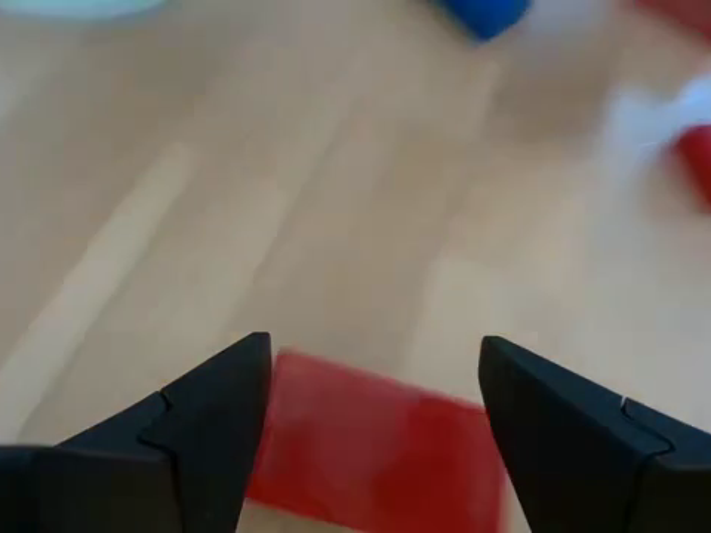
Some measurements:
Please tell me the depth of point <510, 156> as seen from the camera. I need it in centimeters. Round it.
Close to 18 cm.
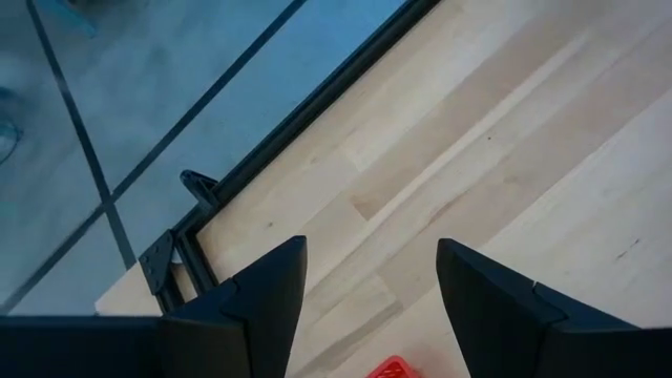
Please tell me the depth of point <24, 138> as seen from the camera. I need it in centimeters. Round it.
Close to 241 cm.
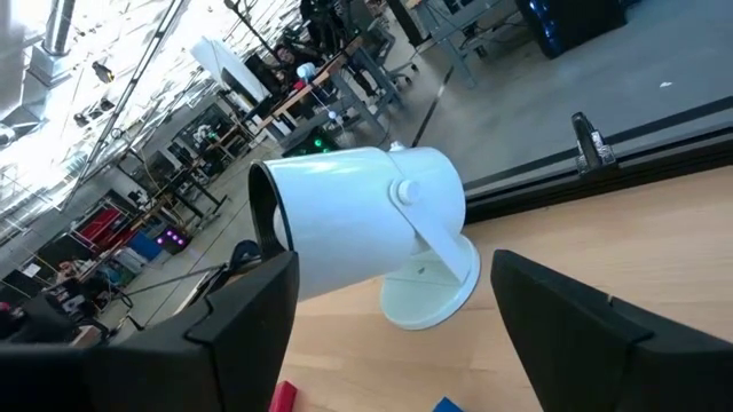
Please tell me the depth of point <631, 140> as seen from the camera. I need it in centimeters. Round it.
Close to 151 cm.
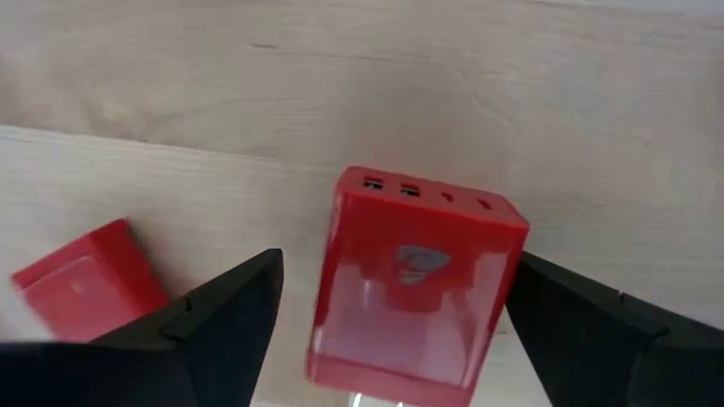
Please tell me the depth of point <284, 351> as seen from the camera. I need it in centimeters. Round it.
Close to 13 cm.
